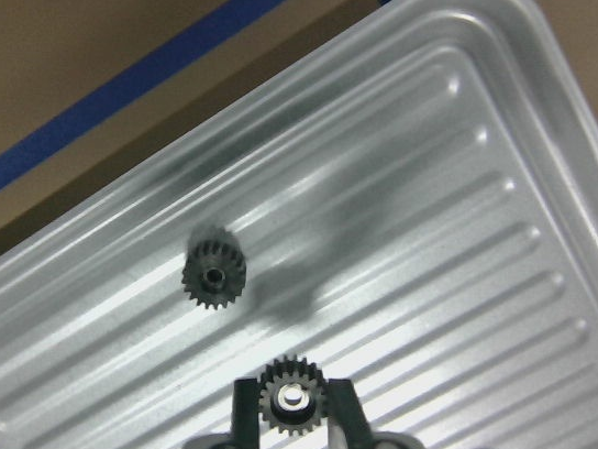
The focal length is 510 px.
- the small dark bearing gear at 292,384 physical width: 19 mm
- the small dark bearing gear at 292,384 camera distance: 154 mm
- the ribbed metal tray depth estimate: 173 mm
